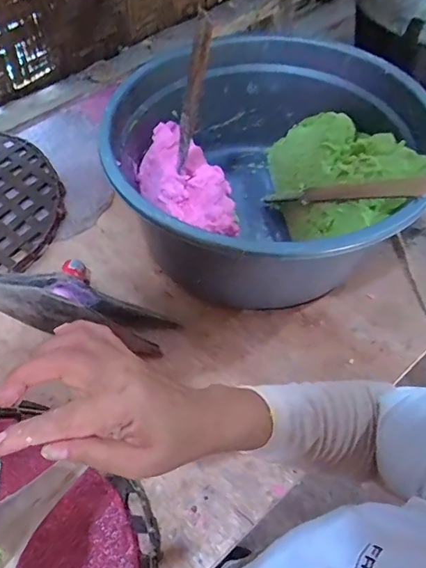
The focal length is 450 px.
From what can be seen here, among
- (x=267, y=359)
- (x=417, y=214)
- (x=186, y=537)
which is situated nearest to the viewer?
(x=186, y=537)

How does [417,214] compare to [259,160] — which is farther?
[259,160]

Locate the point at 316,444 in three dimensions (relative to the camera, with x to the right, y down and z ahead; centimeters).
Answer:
(7.8, 12.3, 34.3)

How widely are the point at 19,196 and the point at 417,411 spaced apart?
2.115 ft

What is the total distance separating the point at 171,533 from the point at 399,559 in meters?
0.267

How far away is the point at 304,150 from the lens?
0.682 m

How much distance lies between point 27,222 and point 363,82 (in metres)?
0.524

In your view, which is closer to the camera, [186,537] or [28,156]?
[186,537]

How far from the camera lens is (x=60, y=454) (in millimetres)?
246

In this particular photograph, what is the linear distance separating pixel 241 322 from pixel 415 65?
29.08 inches

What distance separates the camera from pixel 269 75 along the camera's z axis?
2.375ft

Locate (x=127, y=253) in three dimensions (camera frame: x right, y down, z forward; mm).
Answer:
(-132, -46, 677)

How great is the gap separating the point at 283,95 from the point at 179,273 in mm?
329

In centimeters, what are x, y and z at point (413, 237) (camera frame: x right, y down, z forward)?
(29.0, -6.5, 69.8)

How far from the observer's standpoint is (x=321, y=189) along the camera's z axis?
24.57 inches

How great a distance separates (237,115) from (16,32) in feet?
1.531

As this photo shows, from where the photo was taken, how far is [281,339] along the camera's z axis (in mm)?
593

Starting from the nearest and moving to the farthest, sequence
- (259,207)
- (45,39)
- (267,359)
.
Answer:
(267,359) < (259,207) < (45,39)

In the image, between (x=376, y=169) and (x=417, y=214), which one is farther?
(x=376, y=169)

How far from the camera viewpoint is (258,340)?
23.17 inches

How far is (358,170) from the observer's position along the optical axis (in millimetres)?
593

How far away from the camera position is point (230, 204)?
68.4 cm

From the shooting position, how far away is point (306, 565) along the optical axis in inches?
10.97
